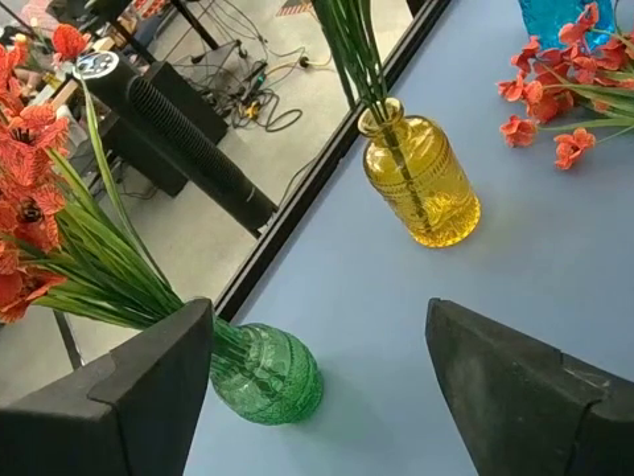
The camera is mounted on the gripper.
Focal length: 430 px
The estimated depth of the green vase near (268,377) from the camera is 0.30 meters.
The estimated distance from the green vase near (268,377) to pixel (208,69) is 3.37 meters.
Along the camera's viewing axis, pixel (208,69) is 3.25 meters out.
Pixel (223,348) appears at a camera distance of 0.29 meters.
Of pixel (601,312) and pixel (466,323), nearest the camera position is pixel (466,323).
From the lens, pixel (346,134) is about 0.51 meters away.
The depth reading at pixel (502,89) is 0.40 meters.
